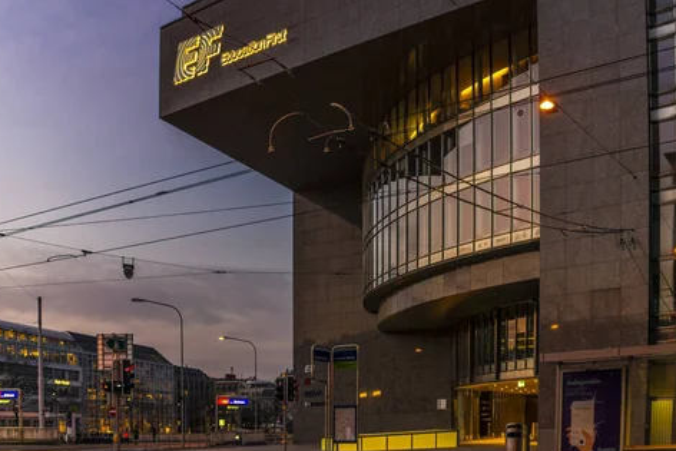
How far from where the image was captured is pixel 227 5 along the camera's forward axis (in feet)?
144

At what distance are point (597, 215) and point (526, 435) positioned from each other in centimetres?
1360

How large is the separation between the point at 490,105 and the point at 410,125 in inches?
246

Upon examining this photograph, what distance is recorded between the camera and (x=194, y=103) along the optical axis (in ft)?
147

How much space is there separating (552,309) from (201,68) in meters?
21.4

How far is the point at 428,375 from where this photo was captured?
170ft

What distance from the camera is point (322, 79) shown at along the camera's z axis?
135ft

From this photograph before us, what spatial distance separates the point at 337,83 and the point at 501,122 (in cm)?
904

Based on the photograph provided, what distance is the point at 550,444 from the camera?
30.4m

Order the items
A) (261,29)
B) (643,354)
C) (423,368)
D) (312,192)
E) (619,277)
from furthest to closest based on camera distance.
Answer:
(312,192), (423,368), (261,29), (619,277), (643,354)

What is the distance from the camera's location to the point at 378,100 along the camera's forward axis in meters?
43.7

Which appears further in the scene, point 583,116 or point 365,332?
point 365,332

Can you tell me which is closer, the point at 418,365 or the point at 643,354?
the point at 643,354

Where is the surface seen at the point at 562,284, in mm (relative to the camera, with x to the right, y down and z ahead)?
(7604, 1989, 31613)

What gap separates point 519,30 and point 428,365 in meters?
22.2

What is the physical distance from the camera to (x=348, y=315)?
193 ft

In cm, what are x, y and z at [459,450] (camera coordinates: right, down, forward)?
(550, 1022, 4241)

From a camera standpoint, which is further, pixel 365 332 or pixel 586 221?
pixel 365 332

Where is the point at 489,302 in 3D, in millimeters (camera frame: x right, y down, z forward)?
(6626, 3389, 40814)

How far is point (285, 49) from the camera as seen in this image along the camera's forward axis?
4042 cm

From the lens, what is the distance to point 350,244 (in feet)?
195

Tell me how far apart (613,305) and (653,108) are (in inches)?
259

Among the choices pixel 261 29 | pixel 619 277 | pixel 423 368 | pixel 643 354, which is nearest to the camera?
pixel 643 354
